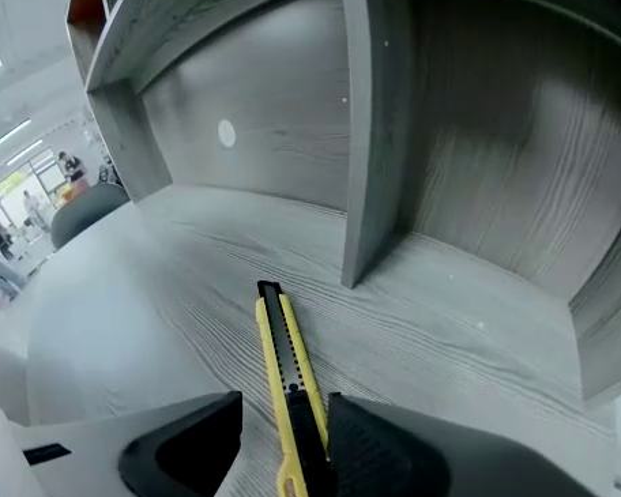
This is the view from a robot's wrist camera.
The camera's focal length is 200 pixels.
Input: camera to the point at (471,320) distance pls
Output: 14.4 centimetres
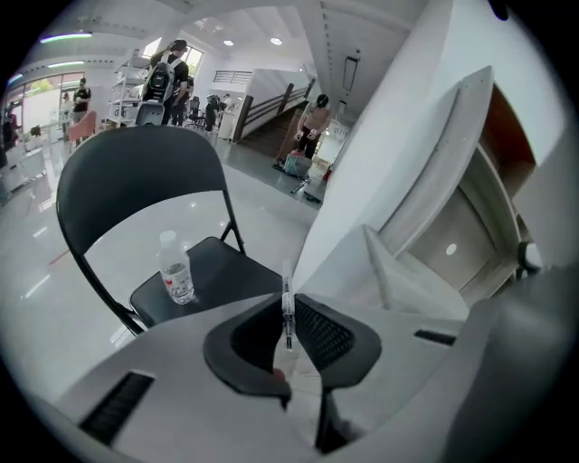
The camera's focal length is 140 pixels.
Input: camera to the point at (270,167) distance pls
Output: 229.9 centimetres
